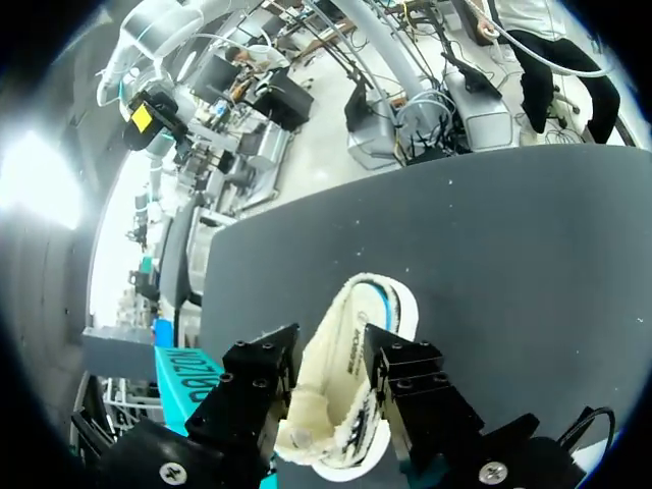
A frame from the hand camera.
Input: Which is closest to the camera between the spot at <255, 147> and the spot at <210, 374>?
Output: the spot at <210, 374>
Input: What's the range from the camera to the spot at <239, 145>?
Output: 1.66 m
Input: In this image, is the spot at <159, 228> over 2 m away from the camera? Answer yes or no.
Output: yes
Input: Estimate depth: the spot at <318, 217>.
Output: 0.32 m
Input: Between the spot at <200, 155> and the spot at <293, 95>, what's closest to the camera?
Output: the spot at <293, 95>
